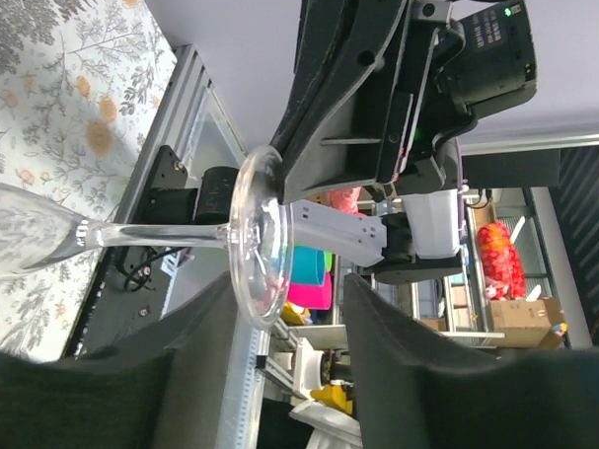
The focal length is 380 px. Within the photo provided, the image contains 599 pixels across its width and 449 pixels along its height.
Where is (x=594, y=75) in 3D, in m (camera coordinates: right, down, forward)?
(0.493, -0.249, 0.637)

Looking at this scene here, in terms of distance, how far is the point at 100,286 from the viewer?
42.4 cm

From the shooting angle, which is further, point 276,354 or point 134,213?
point 276,354

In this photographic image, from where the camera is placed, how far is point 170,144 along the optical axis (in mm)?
572

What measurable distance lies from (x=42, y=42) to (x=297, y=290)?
60.4cm

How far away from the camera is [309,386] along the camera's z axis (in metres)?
1.135

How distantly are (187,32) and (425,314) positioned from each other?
3.872m

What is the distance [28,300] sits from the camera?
13.42 inches

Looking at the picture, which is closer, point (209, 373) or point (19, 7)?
point (209, 373)

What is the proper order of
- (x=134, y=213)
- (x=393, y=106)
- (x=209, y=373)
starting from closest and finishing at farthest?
1. (x=209, y=373)
2. (x=393, y=106)
3. (x=134, y=213)

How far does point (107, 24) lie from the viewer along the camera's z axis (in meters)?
0.459

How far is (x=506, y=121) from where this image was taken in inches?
28.98

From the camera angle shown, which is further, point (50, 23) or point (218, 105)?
point (218, 105)

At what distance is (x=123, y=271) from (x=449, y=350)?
0.452m

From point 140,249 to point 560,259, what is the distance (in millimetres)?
4640

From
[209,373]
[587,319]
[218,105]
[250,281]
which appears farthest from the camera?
[587,319]

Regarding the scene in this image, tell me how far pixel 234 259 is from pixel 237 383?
719 mm

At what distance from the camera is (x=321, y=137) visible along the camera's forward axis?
0.581 ft

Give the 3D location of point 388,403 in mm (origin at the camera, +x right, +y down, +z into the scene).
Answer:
(17, 35, 74)

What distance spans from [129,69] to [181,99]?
0.387ft

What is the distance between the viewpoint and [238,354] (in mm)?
774

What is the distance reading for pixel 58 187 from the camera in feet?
1.248

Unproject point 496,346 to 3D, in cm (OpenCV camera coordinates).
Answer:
(196.6, 121.9, 378.3)
